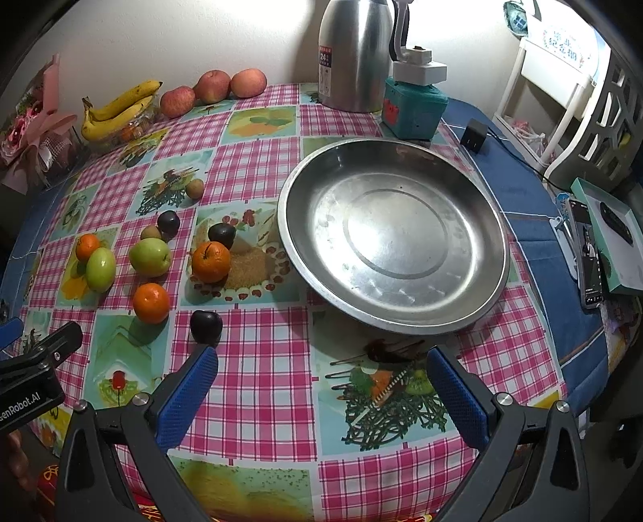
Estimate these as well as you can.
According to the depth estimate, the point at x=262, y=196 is 25.1 cm from the camera.
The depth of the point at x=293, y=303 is 20.0 cm.
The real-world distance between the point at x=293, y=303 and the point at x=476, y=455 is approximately 19.9 cm.
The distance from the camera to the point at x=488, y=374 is 15.9 cm.
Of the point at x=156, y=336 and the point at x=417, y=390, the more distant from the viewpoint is the point at x=156, y=336.
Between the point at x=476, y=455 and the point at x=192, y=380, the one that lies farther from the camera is the point at x=476, y=455.
